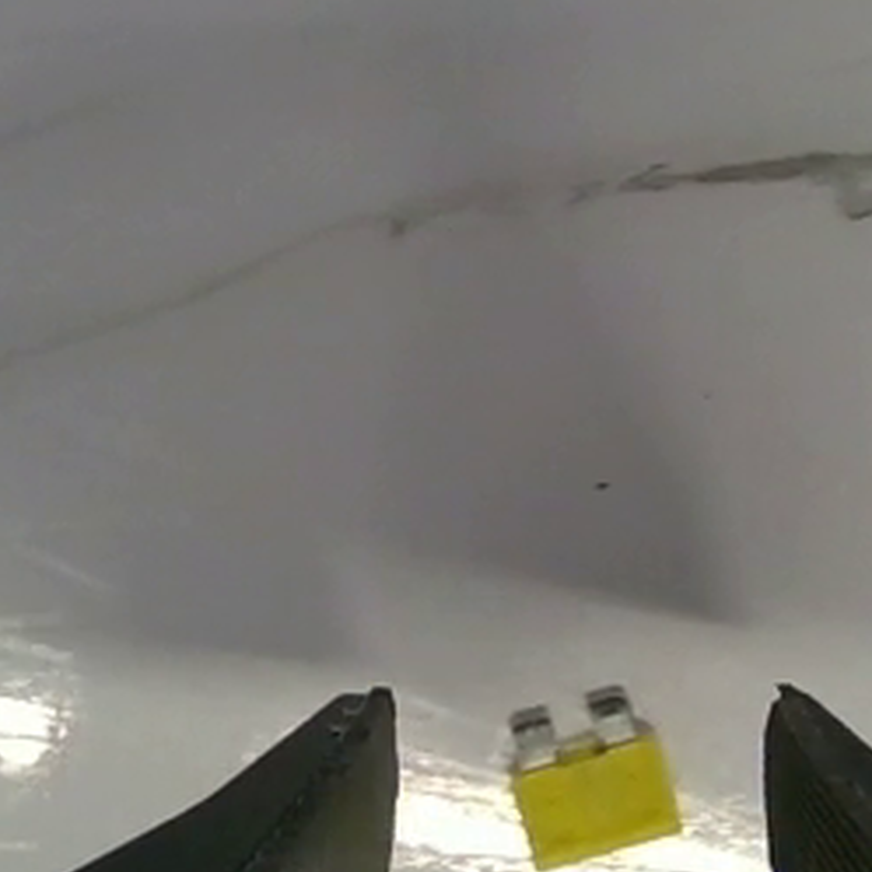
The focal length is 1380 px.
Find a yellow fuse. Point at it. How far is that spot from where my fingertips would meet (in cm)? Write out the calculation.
Where the fingertips would meet: pixel (520, 710), depth ≈ 15.0 cm
Yellow fuse: pixel (590, 786), depth ≈ 16.9 cm
Ahead = object depth − fingertip depth = 16.9 − 15.0 = 1.9 cm
Right of the fingertips ≈ 0.8 cm
Down from the fingertips ≈ 1.2 cm
Distance = √(ahead² + right² + down²) = √(1.9² + 0.8² + 1.2²) = 2.4 cm
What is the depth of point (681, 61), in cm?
14.3
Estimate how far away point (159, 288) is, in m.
0.15
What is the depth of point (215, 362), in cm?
14.9
